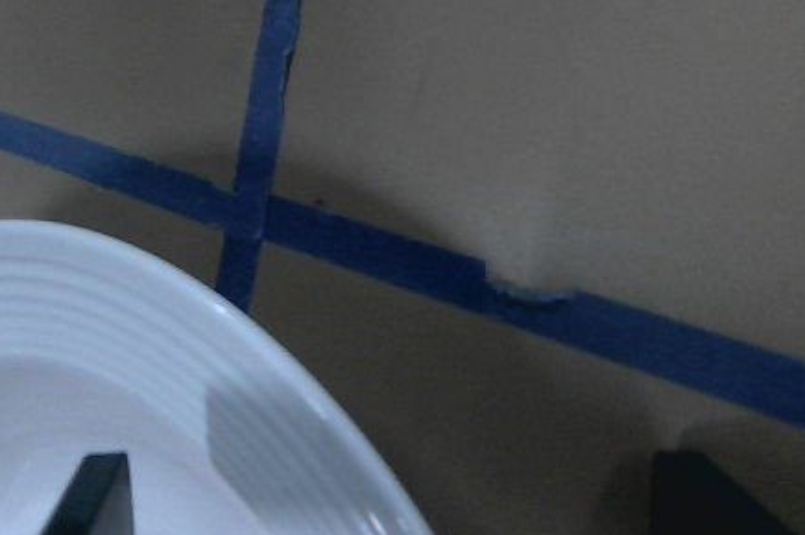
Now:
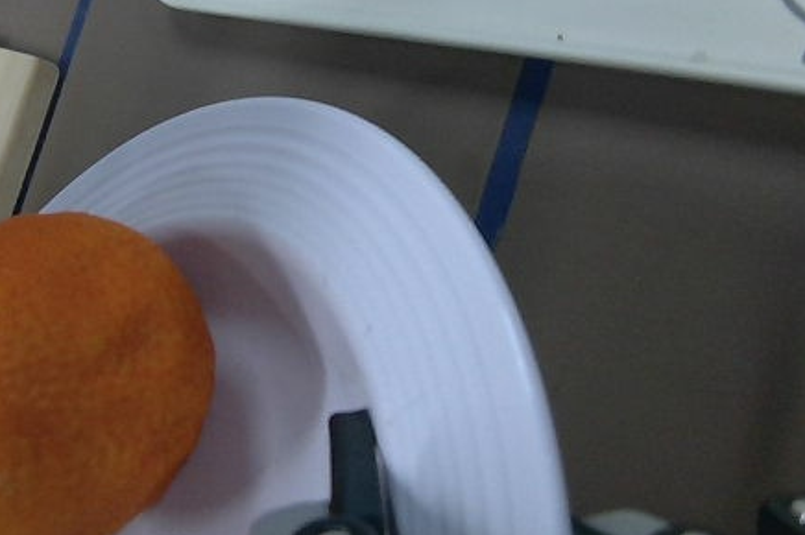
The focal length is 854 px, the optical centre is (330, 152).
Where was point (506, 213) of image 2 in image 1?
out of view
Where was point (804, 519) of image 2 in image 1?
on the gripper
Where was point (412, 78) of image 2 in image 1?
out of view
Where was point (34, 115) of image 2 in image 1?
out of view
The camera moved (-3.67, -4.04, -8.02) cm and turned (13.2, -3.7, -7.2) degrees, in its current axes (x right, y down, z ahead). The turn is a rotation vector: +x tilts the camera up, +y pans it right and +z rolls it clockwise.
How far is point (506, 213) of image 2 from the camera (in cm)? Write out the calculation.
Match in image 1: out of view, so can't triangulate
Depth by eye: about 25.8 cm
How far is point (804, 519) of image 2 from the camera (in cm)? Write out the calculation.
Match in image 1: it moves with the camera, so can't triangulate
Depth by eye: about 10.9 cm
